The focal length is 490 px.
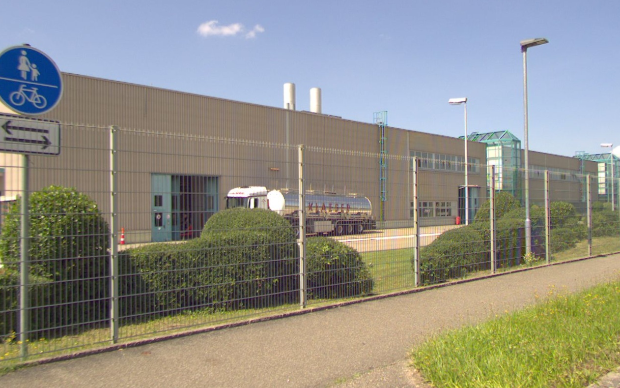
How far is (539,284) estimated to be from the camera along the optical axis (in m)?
8.33

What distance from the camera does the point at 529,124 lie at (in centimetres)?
1121

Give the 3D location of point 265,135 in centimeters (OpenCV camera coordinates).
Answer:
(-364, -454, 3966)

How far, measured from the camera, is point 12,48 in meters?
4.19

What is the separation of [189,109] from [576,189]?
27.8 metres

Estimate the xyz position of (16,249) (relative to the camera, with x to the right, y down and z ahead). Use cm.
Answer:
(-412, 74, 666)

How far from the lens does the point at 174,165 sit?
1336 inches

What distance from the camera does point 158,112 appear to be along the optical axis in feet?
109

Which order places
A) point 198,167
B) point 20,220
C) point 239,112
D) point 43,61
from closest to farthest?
point 43,61, point 20,220, point 198,167, point 239,112

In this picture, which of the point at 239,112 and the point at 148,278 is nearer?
the point at 148,278

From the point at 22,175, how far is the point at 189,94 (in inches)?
488

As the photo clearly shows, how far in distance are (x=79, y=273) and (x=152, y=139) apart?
26788 millimetres

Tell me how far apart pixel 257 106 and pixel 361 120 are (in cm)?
1279

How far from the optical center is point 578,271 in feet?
32.5

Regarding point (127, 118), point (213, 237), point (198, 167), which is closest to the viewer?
point (213, 237)

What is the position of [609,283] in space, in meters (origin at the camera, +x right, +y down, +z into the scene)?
(4.42, 1.27, 7.43)

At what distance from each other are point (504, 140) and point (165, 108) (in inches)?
2015

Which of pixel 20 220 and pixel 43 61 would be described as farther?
pixel 20 220

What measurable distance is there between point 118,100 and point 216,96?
7.66 m

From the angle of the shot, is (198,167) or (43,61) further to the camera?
(198,167)

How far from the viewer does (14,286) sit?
20.1 ft

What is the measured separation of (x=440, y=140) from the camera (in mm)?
57702

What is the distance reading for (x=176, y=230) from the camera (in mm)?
5096
